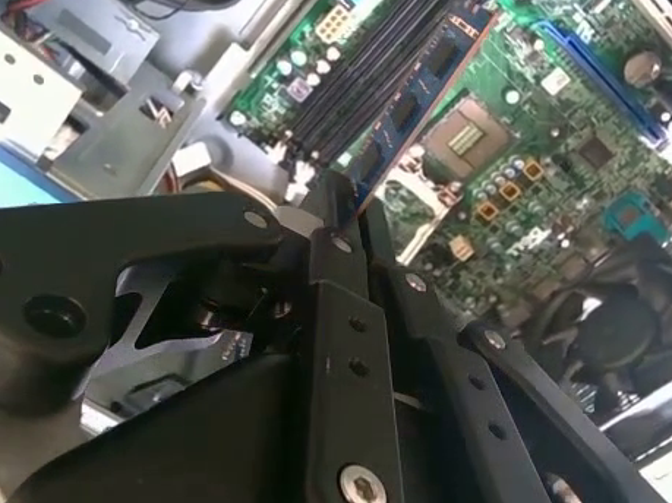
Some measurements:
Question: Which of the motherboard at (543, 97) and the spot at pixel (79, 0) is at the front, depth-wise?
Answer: That would be the spot at pixel (79, 0).

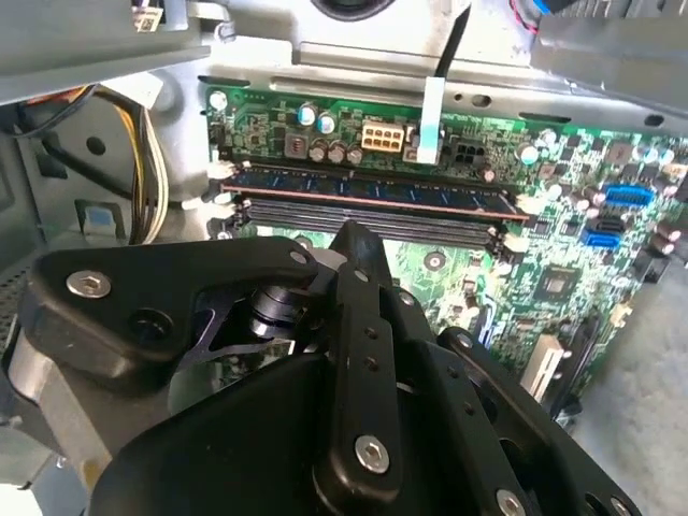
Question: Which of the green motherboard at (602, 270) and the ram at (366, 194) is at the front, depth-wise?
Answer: That would be the ram.

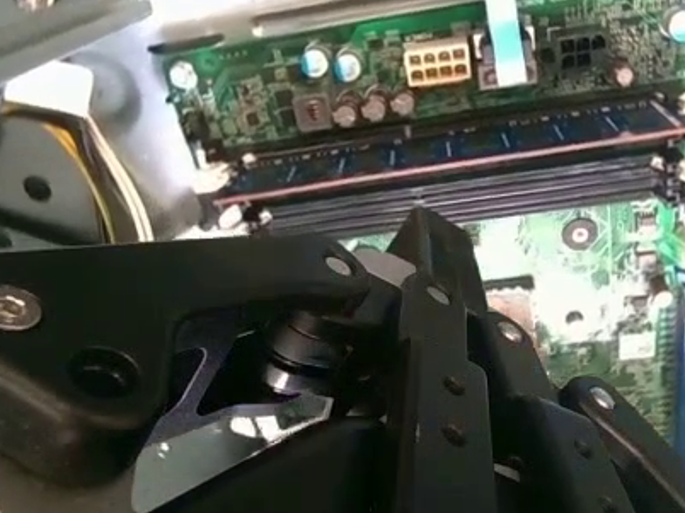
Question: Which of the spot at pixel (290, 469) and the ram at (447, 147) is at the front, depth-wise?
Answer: That would be the spot at pixel (290, 469).

